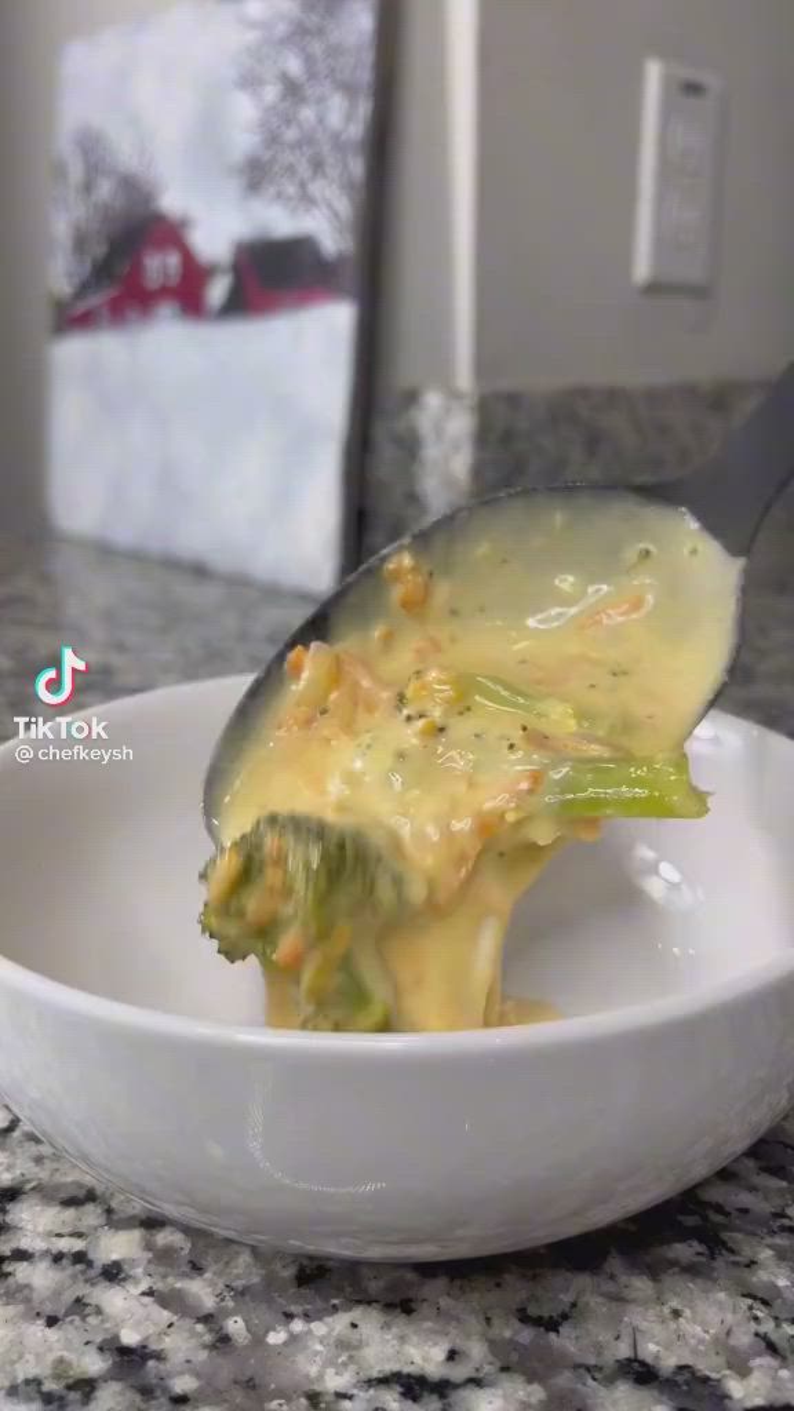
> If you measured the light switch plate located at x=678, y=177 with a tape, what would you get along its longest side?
Around 11.2 cm
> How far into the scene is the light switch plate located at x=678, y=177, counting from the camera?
Around 104.0 cm
